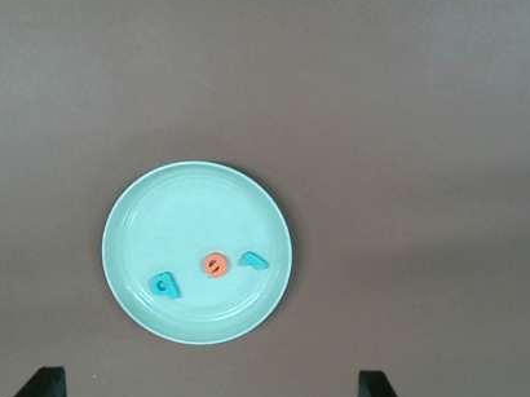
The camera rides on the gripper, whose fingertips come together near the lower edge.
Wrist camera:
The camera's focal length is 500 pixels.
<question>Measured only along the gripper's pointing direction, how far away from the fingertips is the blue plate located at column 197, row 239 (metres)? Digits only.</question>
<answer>0.372</answer>
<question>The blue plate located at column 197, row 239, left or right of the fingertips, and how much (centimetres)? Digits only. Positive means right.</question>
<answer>-4.2</answer>
